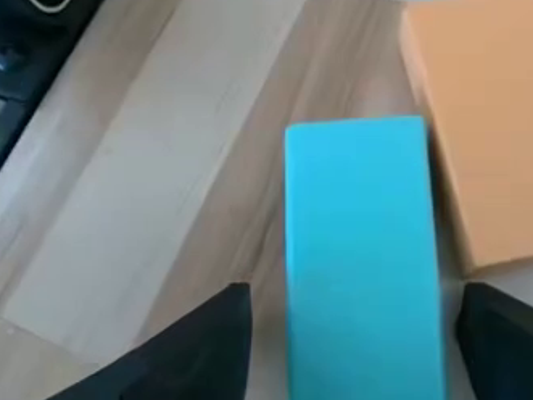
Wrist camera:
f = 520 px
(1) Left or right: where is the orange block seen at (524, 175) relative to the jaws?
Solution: right
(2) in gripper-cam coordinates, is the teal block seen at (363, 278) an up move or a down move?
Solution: up
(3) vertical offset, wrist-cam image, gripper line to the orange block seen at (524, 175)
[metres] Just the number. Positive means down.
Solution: -0.031
